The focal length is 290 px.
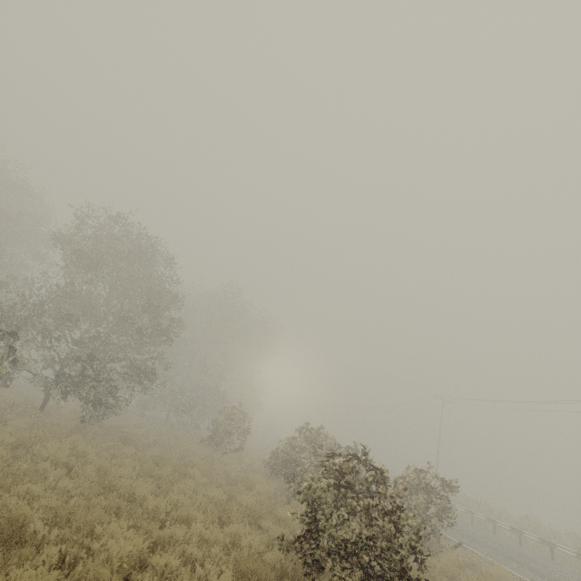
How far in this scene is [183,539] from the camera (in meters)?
6.45

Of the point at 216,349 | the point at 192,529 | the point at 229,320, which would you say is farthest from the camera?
the point at 216,349

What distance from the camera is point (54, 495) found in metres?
6.28

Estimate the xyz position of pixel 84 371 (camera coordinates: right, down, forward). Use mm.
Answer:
(-10578, 4180, 14945)

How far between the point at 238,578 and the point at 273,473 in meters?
11.9

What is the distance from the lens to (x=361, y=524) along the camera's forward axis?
621 centimetres

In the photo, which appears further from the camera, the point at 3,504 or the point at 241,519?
the point at 241,519

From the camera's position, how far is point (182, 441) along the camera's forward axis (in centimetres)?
1962

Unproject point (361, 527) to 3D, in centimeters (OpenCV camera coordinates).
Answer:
(145, 484, 592)

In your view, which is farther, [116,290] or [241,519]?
[116,290]

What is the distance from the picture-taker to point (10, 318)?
46.4ft

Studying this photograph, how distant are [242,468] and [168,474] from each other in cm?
712

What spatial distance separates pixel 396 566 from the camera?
239 inches

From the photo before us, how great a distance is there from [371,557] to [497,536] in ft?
72.4

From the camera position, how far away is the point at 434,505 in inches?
444

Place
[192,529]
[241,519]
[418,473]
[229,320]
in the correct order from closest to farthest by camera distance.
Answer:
[192,529], [241,519], [418,473], [229,320]

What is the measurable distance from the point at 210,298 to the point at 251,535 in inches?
1089

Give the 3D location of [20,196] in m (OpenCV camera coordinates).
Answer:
(-22.53, -7.84, 24.23)

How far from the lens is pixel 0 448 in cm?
788

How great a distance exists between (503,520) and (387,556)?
2621 cm

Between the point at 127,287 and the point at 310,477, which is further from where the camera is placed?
the point at 127,287

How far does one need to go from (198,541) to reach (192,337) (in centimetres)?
3013
